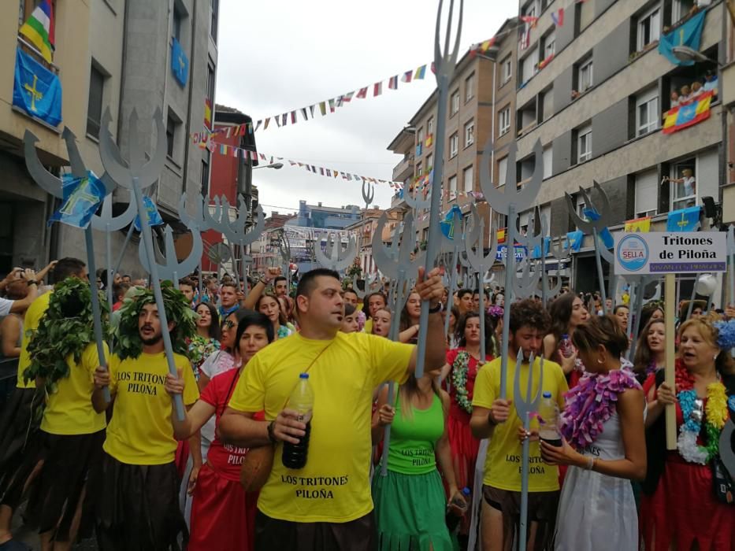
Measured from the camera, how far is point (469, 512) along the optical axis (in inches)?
167

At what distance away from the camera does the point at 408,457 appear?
129 inches

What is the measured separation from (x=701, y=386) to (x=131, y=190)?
133 inches

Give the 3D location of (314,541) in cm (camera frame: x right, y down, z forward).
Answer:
(-23, 114, 247)

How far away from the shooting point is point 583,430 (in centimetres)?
312

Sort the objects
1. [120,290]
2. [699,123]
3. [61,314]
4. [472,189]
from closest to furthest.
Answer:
1. [61,314]
2. [120,290]
3. [699,123]
4. [472,189]

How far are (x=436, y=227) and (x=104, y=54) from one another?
1314cm

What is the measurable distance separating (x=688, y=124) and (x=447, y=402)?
589 inches

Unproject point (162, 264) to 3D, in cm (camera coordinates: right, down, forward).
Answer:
(-201, -11, 570)

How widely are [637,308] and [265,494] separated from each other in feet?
10.5

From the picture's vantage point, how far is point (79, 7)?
35.4 ft

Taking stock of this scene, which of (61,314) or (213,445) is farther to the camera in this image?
(61,314)

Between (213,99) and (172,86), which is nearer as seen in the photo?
(172,86)

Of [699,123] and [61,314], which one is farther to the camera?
[699,123]

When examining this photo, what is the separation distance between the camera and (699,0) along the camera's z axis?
49.9 feet

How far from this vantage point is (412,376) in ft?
11.0

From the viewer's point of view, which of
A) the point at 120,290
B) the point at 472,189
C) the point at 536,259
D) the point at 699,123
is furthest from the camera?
the point at 472,189

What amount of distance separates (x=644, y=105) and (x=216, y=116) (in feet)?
71.2

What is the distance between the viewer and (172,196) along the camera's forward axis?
17.0 meters

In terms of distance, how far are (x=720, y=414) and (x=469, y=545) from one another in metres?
1.65

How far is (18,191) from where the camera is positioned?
33.8 ft

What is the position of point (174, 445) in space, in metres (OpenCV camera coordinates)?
(-1.21, 1.06, 3.63)

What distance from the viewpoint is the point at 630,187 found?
18250 millimetres
